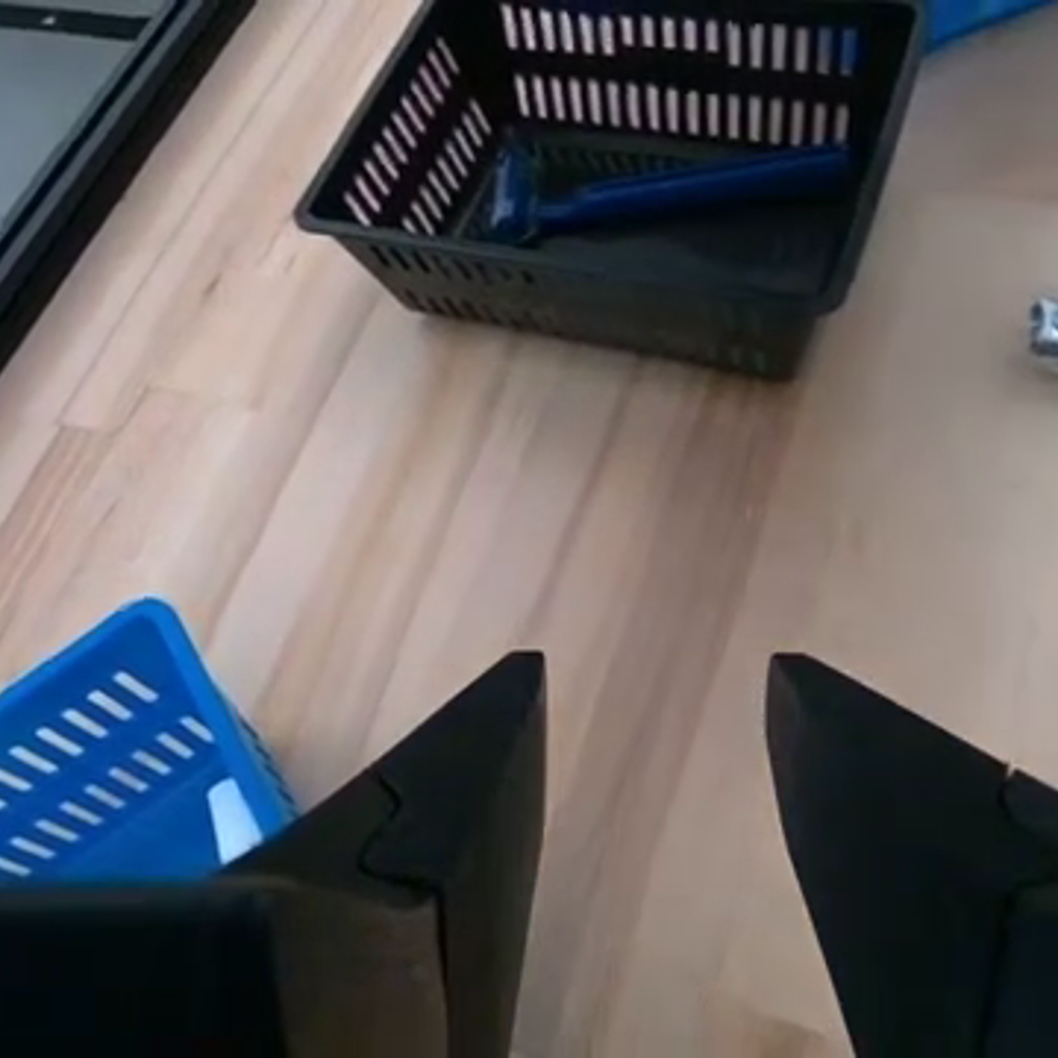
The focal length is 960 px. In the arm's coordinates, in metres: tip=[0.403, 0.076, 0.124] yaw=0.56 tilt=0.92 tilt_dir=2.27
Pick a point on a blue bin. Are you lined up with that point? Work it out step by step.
Blue bin: at (101, 780)
Where the gripper would land if it went straight down: (721, 909)
Gap right in the image ≈ -0.150 m
Gap up in the image ≈ 0.032 m
Image right, in the arm's axes = (cos(yaw), sin(yaw)) = (cos(0.56), sin(0.56)) = (0.847, 0.531)
Image up, in the arm's axes = (-sin(yaw), cos(yaw)) = (-0.531, 0.847)
Move = gap right × image right + gap up × image up = -0.150 × (0.847, 0.531) + 0.032 × (-0.531, 0.847) = (-0.144, -0.053) m
New position = tip + move = (0.403, 0.076) + (-0.144, -0.053) = (0.259, 0.023) m
Length of the move = √((-0.144)² + (-0.053)²) = 0.153 m
Lined up (within 0.02 m)? 0.153 ≥ 0.02, so no
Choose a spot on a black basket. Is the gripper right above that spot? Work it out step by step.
Black basket: at (636, 86)
Where the gripper would land if it went straight down: (721, 909)
Gap right in the image ≈ -0.004 m
Gap up in the image ≈ 0.247 m
Image right, in the arm's axes = (cos(yaw), sin(yaw)) = (cos(0.56), sin(0.56)) = (0.847, 0.531)
Image up, in the arm's axes = (-sin(yaw), cos(yaw)) = (-0.531, 0.847)
Move = gap right × image right + gap up × image up = -0.004 × (0.847, 0.531) + 0.247 × (-0.531, 0.847) = (-0.135, 0.207) m
New position = tip + move = (0.403, 0.076) + (-0.135, 0.207) = (0.268, 0.283) m
Length of the move = √((-0.135)² + 0.207²) = 0.247 m
Lined up (within 0.02 m)? 0.247 ≥ 0.02, so no
